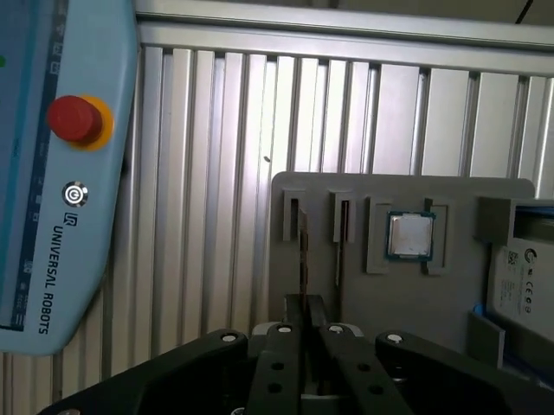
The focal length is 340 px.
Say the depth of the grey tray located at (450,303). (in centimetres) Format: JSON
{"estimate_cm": 27.0}

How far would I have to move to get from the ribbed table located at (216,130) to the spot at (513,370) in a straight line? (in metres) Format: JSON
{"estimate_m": 0.276}

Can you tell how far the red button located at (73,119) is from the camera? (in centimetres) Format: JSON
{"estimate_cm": 21.1}

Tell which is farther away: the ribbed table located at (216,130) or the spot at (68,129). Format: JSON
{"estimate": "ribbed table located at (216,130)"}

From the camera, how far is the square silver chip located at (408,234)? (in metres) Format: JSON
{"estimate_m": 0.253}

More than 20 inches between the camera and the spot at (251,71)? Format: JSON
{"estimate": false}

